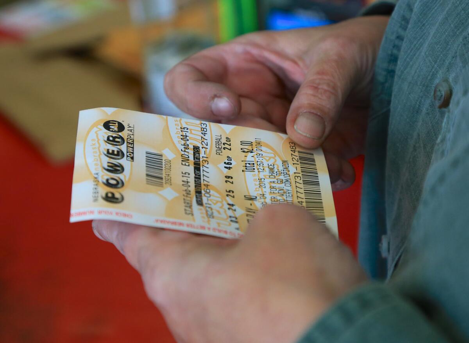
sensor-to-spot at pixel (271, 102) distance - 43 centimetres
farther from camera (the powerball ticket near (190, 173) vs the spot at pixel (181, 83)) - the spot at pixel (181, 83)
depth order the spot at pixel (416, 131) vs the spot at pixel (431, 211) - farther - the spot at pixel (416, 131)
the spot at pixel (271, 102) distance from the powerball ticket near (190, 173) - 12 centimetres
